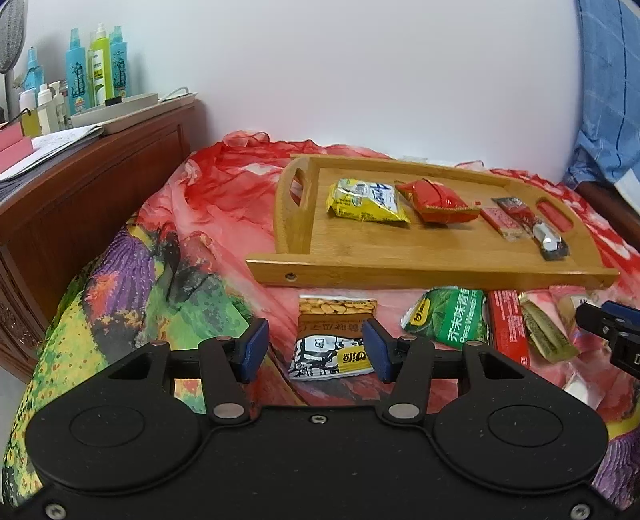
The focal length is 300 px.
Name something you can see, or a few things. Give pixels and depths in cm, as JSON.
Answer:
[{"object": "peanut packet", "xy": [332, 344], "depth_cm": 17.1}, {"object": "yellow packet", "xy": [367, 199], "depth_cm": 28.4}, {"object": "green wasabi-pea packet", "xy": [452, 316], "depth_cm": 17.9}, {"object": "red packet", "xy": [437, 199], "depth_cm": 26.9}, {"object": "red box", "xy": [509, 328], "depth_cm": 17.0}, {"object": "wooden tray", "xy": [400, 271], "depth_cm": 20.5}]

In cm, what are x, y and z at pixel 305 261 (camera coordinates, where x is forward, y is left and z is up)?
(20.8, 0.9, -0.6)

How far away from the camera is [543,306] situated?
203 mm

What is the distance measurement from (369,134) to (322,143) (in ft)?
0.352

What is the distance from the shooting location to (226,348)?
0.323 feet

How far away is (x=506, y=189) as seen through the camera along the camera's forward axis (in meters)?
0.403

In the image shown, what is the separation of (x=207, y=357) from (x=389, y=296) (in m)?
0.156

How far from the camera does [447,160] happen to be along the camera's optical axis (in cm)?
63.6

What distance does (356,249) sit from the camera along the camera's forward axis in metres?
0.251

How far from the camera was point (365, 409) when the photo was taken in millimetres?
62

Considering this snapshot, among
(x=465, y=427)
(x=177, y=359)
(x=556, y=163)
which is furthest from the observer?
(x=556, y=163)

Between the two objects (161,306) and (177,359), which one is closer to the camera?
(177,359)

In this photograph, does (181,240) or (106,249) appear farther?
(106,249)

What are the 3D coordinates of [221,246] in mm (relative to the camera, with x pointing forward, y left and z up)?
(250, 84, 5)

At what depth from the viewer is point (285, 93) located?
575mm

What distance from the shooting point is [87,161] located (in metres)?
0.261

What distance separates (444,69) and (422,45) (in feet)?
0.230

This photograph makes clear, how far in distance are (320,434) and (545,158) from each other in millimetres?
861
